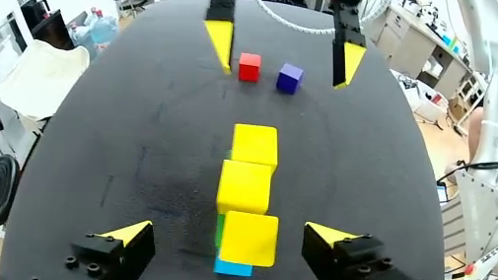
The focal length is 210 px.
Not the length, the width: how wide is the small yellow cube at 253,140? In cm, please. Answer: About 3.1 centimeters
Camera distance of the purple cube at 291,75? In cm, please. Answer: About 27.5 centimeters
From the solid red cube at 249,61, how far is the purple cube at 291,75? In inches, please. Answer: About 2.5 inches
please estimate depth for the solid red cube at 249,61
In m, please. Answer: About 0.289 meters
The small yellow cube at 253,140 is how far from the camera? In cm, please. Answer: About 14.8 centimeters
